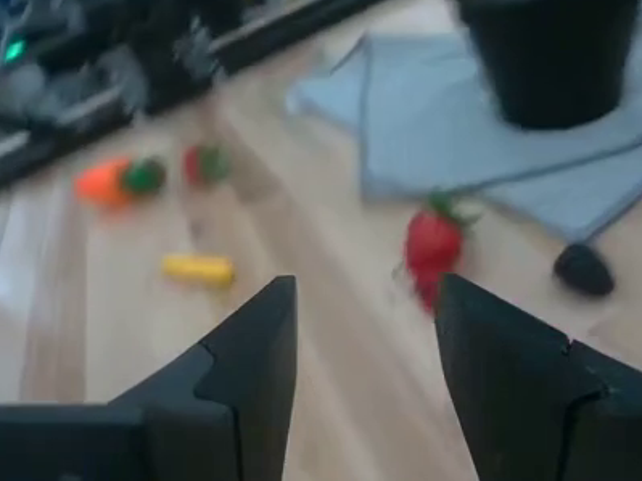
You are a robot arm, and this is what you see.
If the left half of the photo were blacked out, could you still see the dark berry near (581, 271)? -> yes
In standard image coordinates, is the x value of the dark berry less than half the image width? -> no
